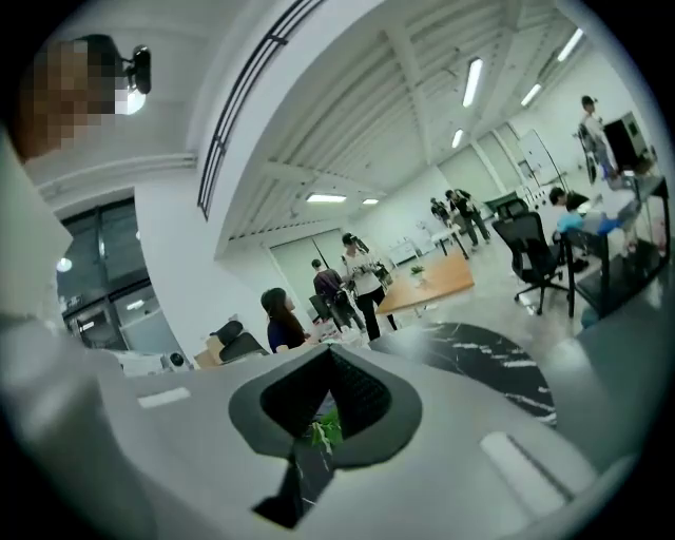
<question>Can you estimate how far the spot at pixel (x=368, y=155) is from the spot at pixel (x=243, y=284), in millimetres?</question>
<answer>Straight line: 3715 millimetres.</answer>
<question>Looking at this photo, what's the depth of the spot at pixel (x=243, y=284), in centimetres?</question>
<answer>Depth: 300.5 centimetres.</answer>
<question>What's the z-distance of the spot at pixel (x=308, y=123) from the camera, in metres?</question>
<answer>That's 1.477 metres.</answer>
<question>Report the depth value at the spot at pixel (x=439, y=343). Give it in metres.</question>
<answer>The camera is 0.475 metres from the spot at pixel (x=439, y=343).</answer>
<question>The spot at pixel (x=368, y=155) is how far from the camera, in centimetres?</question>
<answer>About 288.0 centimetres from the camera.</answer>
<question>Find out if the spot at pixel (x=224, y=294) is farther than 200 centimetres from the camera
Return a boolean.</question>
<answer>true</answer>
